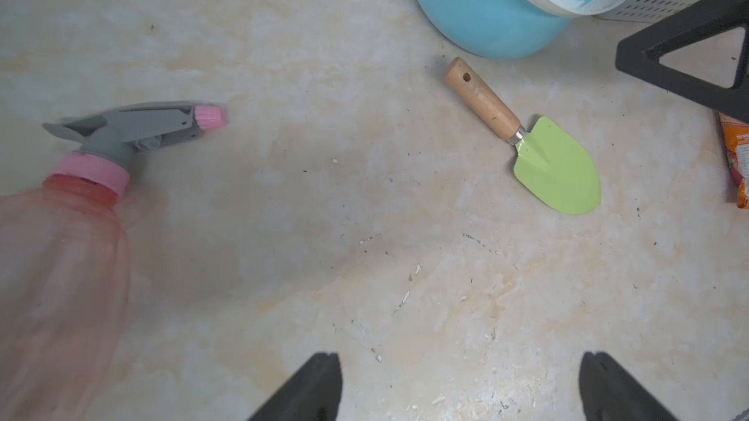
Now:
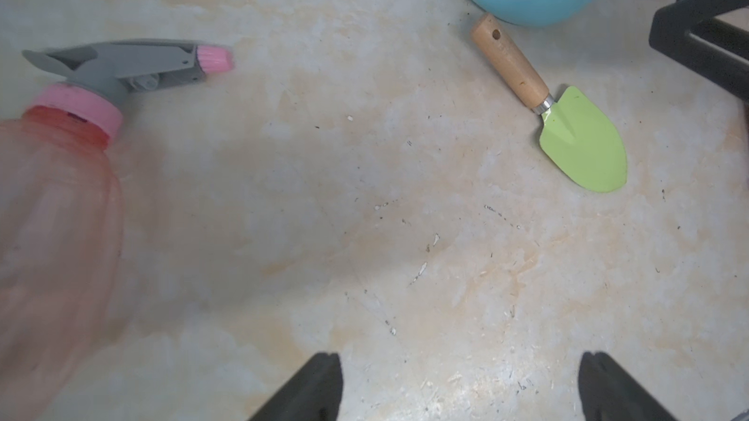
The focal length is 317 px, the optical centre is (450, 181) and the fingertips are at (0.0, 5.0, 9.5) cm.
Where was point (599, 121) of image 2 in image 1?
[571, 147]
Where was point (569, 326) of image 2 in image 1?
[548, 345]
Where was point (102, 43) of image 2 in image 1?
[111, 111]
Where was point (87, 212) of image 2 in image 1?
[98, 263]
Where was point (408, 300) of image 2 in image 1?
[392, 328]
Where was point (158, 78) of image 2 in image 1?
[160, 138]
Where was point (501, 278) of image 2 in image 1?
[481, 302]
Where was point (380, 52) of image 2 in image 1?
[361, 97]
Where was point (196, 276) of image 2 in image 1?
[196, 315]
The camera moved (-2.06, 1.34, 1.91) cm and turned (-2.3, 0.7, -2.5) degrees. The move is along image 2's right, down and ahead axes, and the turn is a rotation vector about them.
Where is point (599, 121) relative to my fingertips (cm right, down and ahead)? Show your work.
In image 1: (571, 147)
Lens distortion: small
Without the rotation = (571, 147) rotated by (2.3, -0.7, 2.5) degrees = (569, 139)
Shift in x = 569 - 599 = -30 px
Pixels from centre = 569 - 450 = 119 px
Depth = (focal length × move right - pixels from centre × move ahead) / shift = (317 × (-2.06) - 119 × 1.91) / (-30) = (-653.02 - 227.29) / (-30) = -880.31 / (-30) = 29.3 cm
Right of the camera ≈ 13.7 cm
Down from the camera ≈ -5.2 cm
Offset = (right, down, depth) - fingertips = (13.7, -5.2, 29.3) - (0.0, 5.0, 9.5) = (13.7, -10.2, 19.8) cm
Is that point where the fingertips would close? no
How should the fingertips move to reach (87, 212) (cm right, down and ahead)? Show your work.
In image 1: (98, 263)
Lens distortion: small, but non-square pixels can throw off triangulation
Depth by eye ≈ 14.1 cm
Right of the camera = (x - centre x) × depth / focal length = (87 - 450) × 14.1 / 317 = -16.1 cm
Down from the camera = (y - centre y) × depth / focal length = (212 - 181) × 14.1 / 317 = 1.4 cm
Offset = (right, down, depth) - fingertips = (-16.1, 1.4, 14.1) - (0.0, 5.0, 9.5) = (-16.1, -3.6, 4.6) cm
Is that point where the fingertips would close? no
